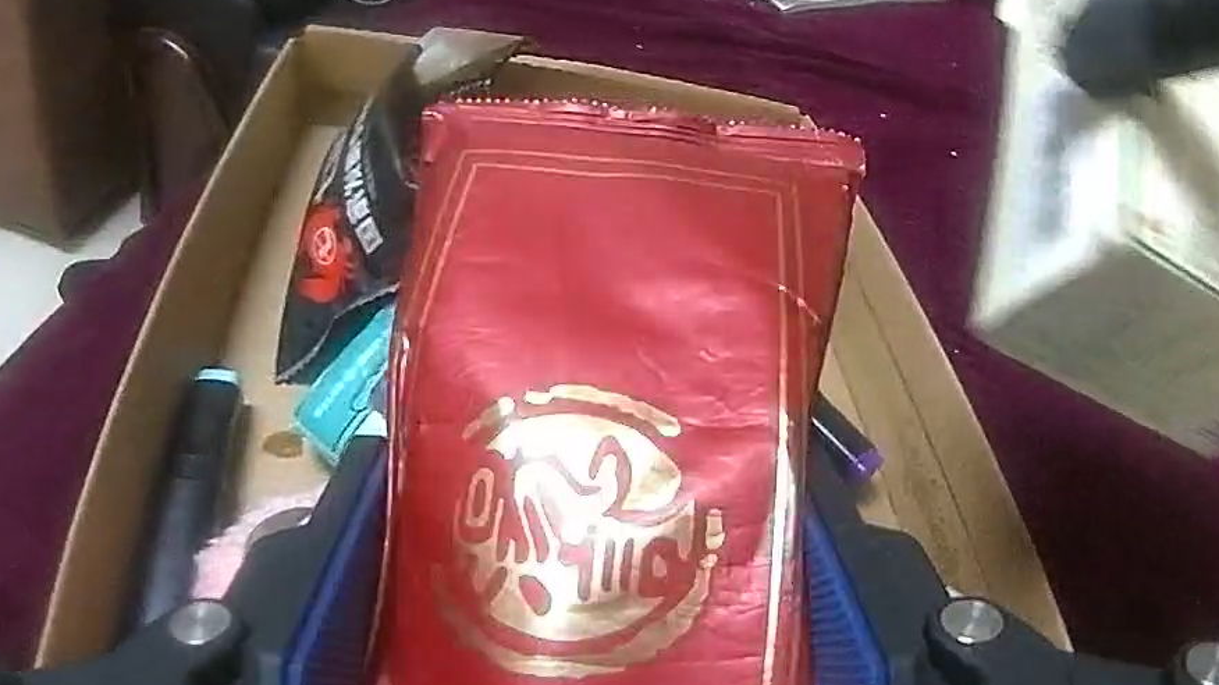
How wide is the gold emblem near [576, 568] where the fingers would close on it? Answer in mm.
Somewhere near 33 mm.

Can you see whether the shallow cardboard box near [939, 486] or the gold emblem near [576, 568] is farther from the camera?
The shallow cardboard box, by depth.

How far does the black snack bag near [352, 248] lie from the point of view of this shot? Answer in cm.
The black snack bag near [352, 248] sits about 21.6 cm away.

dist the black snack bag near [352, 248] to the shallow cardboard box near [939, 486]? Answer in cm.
I'd say 16.9 cm.

